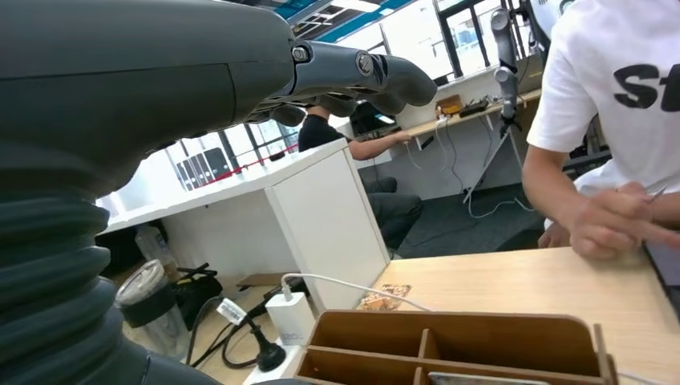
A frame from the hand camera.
Quick one: depth of point x=454, y=336? Round it.
24 cm.
Is the distance from the camera to point x=603, y=262 smaller than the distance from the camera to point x=372, y=336?
No.
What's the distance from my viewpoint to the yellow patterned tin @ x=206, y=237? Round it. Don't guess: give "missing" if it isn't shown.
missing
